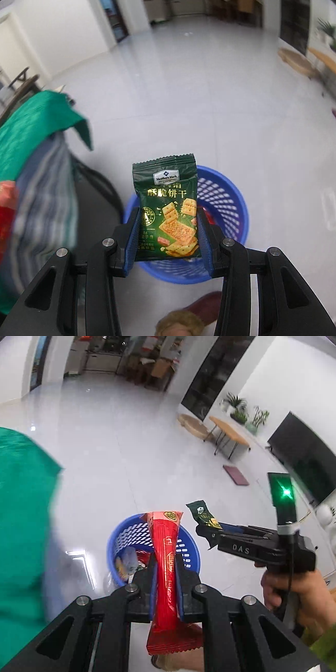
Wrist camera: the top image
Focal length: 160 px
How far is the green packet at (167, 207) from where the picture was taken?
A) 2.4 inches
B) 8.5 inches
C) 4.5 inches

C

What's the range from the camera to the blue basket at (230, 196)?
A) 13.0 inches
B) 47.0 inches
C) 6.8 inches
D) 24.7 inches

A

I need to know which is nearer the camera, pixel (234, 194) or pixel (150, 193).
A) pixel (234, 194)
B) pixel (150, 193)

B

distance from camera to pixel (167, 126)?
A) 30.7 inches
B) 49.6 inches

A

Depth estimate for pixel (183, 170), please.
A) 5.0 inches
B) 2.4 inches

A

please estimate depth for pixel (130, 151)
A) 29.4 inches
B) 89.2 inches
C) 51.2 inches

A

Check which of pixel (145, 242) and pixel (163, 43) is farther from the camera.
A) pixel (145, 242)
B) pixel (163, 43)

B

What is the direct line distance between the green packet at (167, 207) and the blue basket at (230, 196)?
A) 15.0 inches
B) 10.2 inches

B

